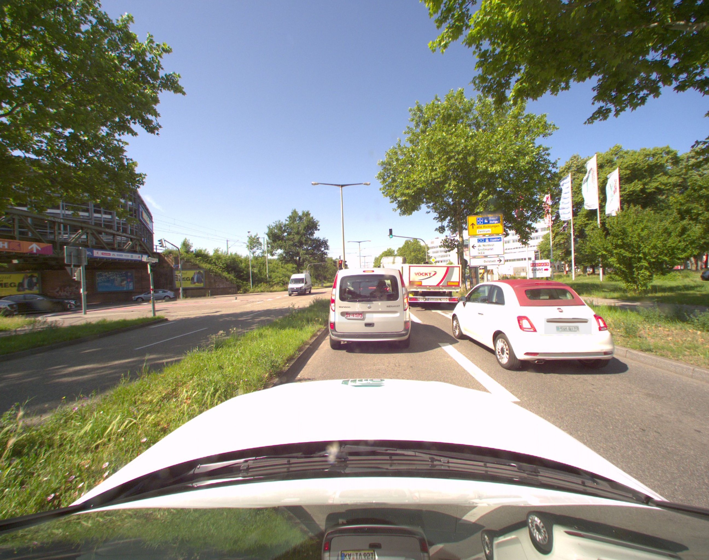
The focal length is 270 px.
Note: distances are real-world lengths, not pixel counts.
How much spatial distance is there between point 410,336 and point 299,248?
230ft

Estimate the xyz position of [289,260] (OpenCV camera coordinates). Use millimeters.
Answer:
(-19475, -4935, 73854)

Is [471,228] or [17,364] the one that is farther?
[471,228]

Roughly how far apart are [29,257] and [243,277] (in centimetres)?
2313

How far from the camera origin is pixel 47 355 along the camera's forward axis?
23.3 ft

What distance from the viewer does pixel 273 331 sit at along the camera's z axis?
6.57m

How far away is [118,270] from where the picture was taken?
1380 inches

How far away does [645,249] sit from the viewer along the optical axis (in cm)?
1400

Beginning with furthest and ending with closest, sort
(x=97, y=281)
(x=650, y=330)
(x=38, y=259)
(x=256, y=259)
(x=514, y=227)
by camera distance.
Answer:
(x=256, y=259) > (x=97, y=281) > (x=38, y=259) > (x=514, y=227) > (x=650, y=330)

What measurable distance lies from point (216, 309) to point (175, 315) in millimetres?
2930

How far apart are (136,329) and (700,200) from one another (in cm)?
3234

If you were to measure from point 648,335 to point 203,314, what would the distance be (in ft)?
61.5

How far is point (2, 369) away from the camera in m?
5.92

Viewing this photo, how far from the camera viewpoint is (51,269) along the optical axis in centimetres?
3285

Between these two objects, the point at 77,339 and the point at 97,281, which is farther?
the point at 97,281

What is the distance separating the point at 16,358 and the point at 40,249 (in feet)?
88.8

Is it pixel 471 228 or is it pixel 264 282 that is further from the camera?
pixel 264 282

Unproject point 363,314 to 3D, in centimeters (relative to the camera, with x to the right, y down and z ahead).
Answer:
(8, 75, 556)

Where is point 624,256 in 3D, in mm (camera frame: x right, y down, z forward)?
(14658, -1181, 14652)

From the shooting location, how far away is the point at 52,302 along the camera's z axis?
22.2 m

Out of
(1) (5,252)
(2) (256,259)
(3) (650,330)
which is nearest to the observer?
(3) (650,330)

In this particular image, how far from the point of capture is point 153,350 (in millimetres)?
6804

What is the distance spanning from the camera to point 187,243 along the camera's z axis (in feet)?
138
